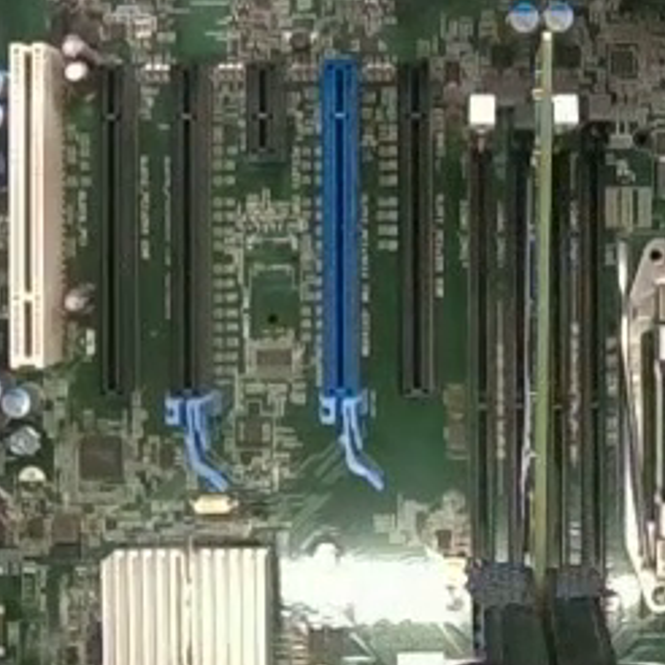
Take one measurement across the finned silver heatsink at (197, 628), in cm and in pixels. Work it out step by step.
Real span ≈ 4.6 cm
Edges: (104, 632), (277, 626)
Span in pixels = √((277 - 104)² + (632 - 626)²) = 173 px
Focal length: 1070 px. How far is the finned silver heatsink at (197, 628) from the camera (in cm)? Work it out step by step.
Distance from the camera = focal length × real span / span in pixels = 1070 × 4.6 / 173 = 28.5 cm
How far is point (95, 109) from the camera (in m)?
0.291
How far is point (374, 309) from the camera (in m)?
0.296
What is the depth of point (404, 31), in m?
0.297
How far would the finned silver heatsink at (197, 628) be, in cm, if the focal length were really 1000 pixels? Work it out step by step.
Distance from the camera = focal length × real span / span in pixels = 1000 × 4.6 / 173 = 26.6 cm
